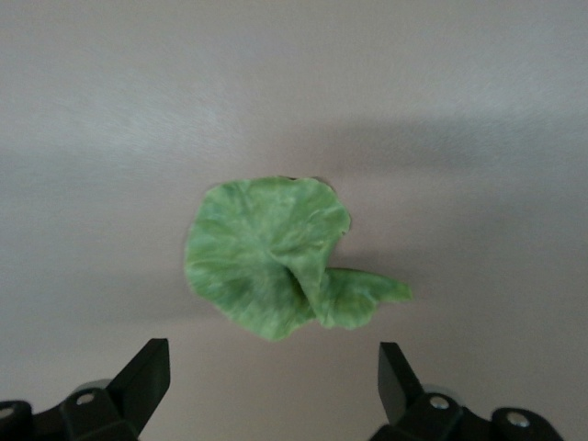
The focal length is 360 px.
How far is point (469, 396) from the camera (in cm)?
26.8
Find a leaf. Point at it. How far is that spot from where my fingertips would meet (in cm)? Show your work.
Where the fingertips would meet: pixel (274, 359), depth ≈ 16.4 cm
Leaf: pixel (264, 234), depth ≈ 23.0 cm
Forward = object depth - fingertip depth = 23.0 - 16.4 = 6.6 cm
Right of the fingertips ≈ -1.1 cm
Down from the fingertips ≈ -5.6 cm
Total distance = √(forward² + right² + down²) = √(6.6² + (-1.1)² + (-5.6)²) = 8.7 cm
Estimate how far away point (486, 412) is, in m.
0.272
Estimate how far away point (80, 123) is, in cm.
21.9
